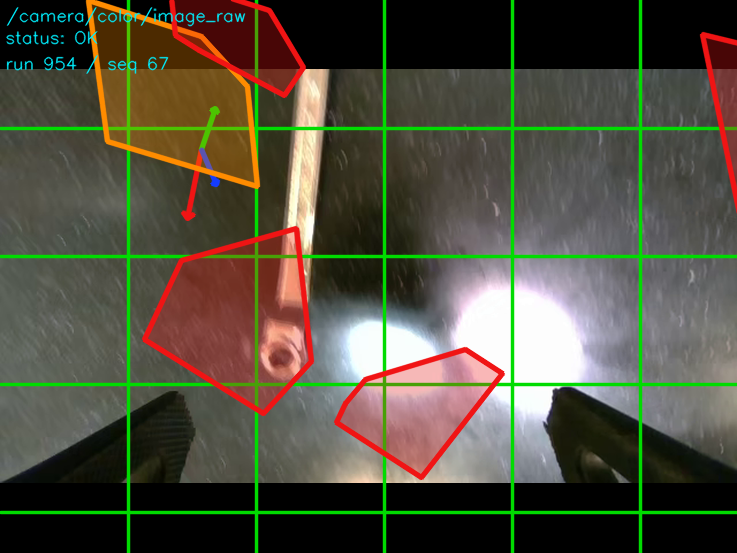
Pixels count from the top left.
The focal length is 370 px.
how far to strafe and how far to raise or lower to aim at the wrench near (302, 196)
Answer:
Go 32 mm left and 33 mm up.
